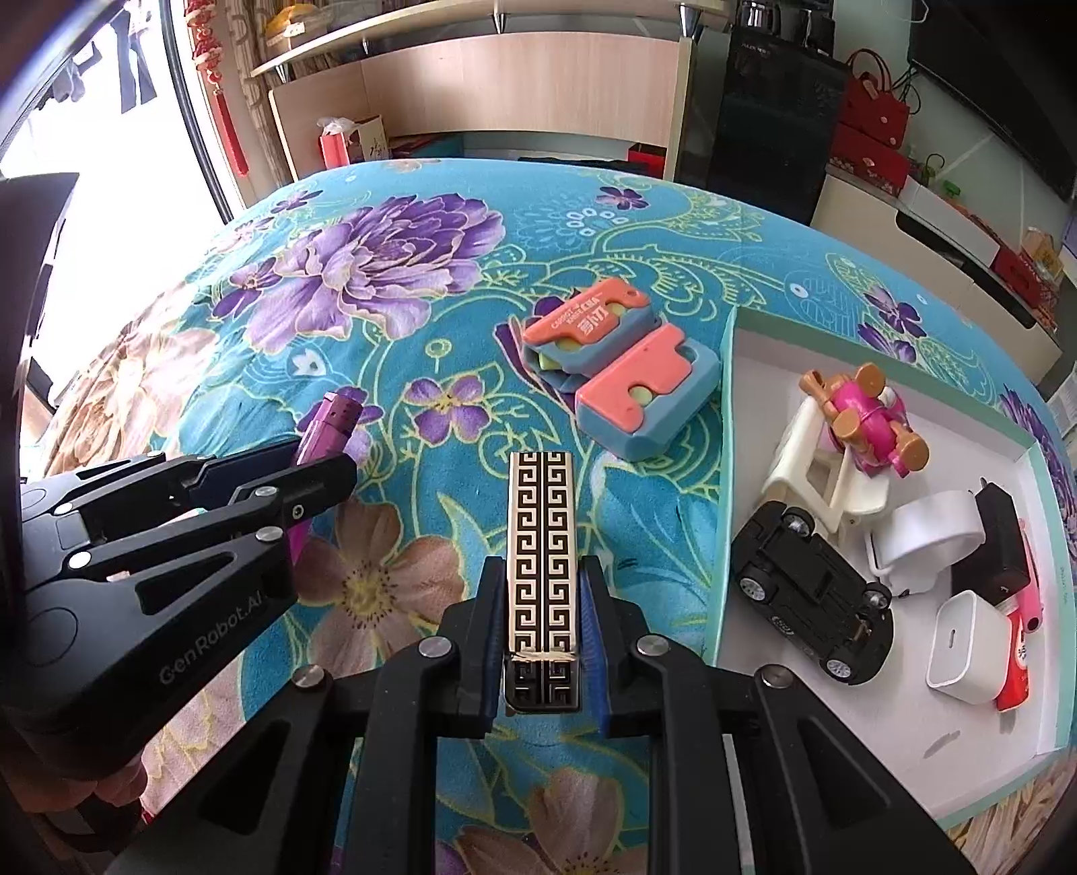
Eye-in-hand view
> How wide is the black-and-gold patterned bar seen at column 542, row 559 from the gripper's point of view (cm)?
Just about 1.9 cm.
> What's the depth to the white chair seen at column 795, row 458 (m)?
Approximately 0.125 m.
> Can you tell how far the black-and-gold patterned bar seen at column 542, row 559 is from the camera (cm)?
I'd say 11.3 cm.
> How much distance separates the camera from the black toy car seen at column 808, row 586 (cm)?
Roughly 10.5 cm.
